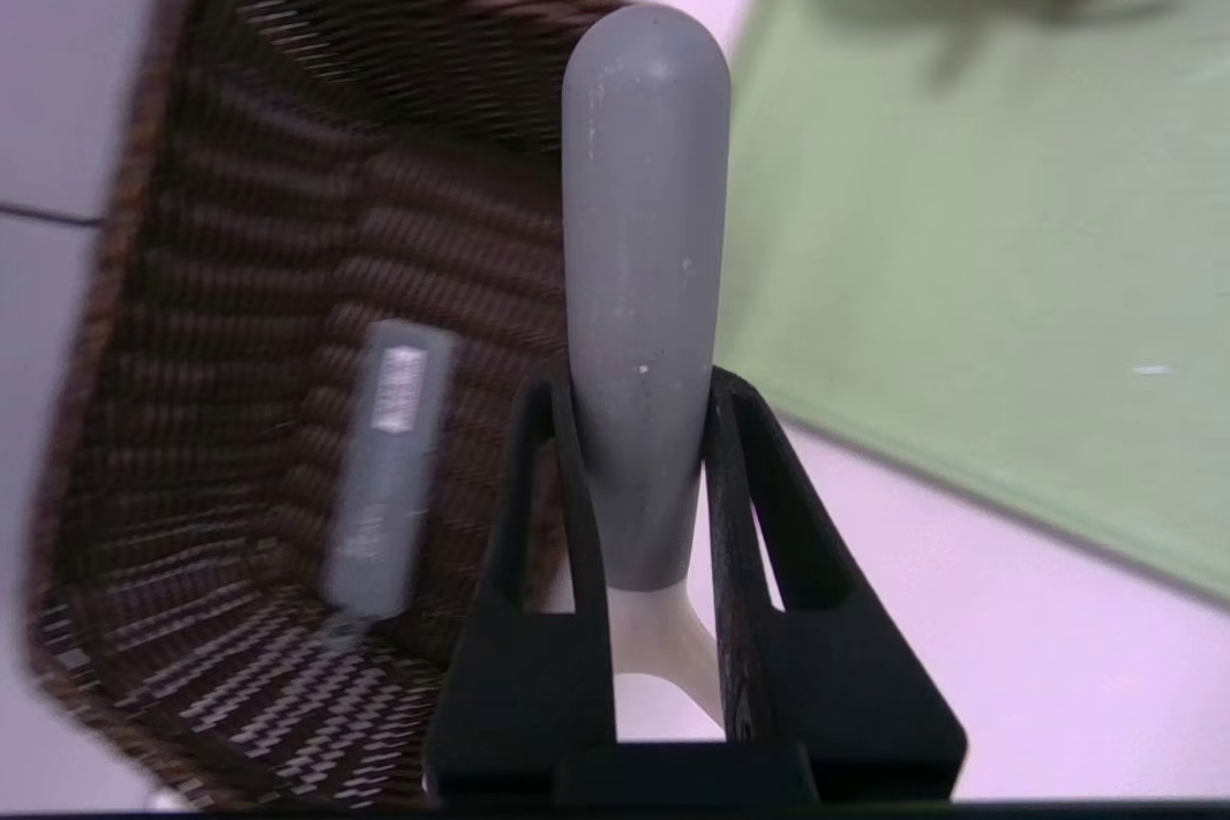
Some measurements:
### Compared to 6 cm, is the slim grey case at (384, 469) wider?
No.

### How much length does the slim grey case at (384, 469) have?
About 148 mm, I think.

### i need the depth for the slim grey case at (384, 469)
The depth is 317 mm.

